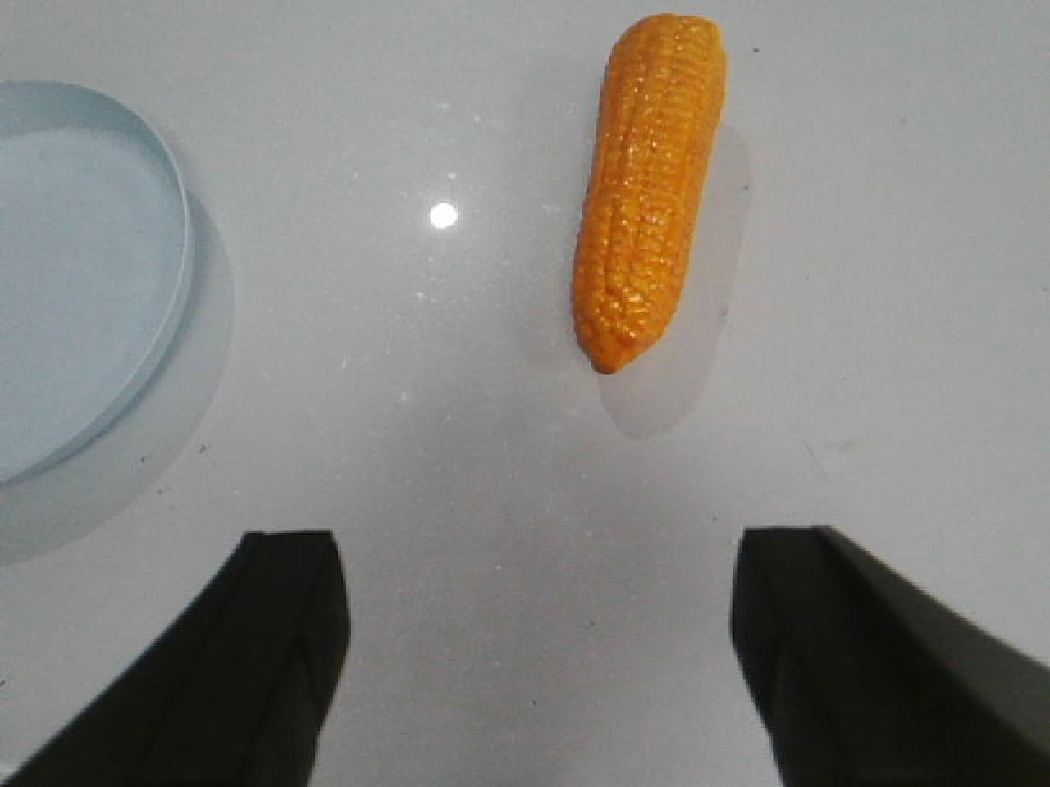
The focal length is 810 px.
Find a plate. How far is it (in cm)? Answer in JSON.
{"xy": [95, 233], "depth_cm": 34.2}
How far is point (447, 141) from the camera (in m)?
0.337
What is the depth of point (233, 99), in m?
0.358
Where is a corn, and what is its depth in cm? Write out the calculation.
Location: (665, 72)
Opposite edges: (589, 183), (697, 204)
Apparent size = √((697 − 589)² + (204 − 183)²) = 110 px
Real size ≈ 3.8 cm
Distance from the camera = focal length × real size ÷ apparent size = 810 × 3.8 ÷ 110 = 28.0 cm
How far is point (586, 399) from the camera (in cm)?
29.1
